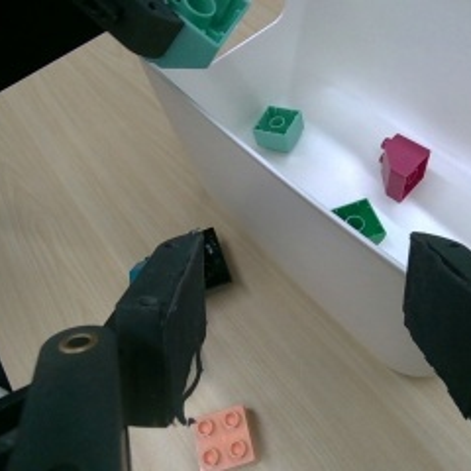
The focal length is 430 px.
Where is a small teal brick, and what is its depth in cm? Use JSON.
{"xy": [279, 128], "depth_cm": 35.8}
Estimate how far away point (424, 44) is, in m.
0.301
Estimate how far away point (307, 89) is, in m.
0.385
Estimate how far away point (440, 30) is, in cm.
28.5
